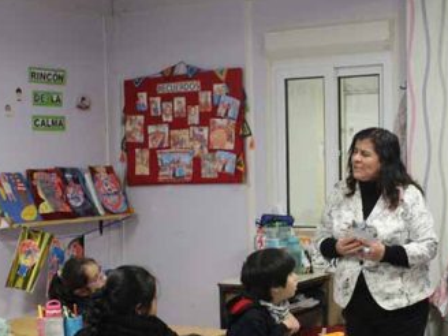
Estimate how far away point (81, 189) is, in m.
6.211
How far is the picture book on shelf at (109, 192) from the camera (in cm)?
642.6
